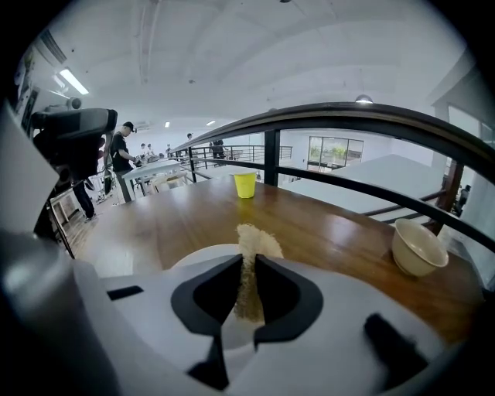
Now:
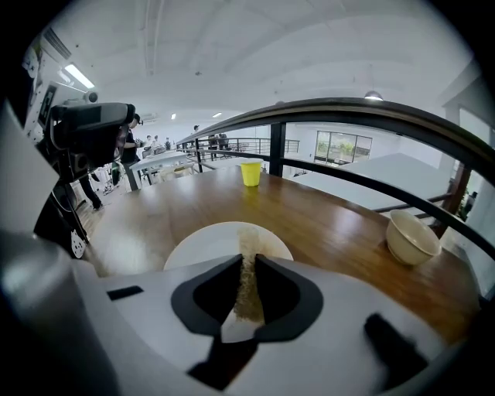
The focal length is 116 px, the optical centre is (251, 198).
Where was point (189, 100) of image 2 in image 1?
[182, 109]
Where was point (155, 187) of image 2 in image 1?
[148, 198]
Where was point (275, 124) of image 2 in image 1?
[269, 131]
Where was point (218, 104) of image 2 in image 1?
[211, 112]
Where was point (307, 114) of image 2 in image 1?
[301, 121]
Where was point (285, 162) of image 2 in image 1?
[280, 171]
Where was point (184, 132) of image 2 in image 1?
[178, 140]
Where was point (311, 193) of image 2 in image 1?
[308, 203]
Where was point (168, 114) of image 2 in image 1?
[162, 122]
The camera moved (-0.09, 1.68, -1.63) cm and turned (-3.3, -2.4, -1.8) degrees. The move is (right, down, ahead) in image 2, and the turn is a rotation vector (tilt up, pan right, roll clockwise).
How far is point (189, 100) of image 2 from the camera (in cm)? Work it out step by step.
Match in image 1: (182, 109)
Lens distortion: too large to triangulate
Depth: about 330.1 cm
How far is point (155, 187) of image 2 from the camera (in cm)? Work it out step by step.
Match in image 1: (148, 198)
Lens distortion: too large to triangulate
Depth: about 39.0 cm
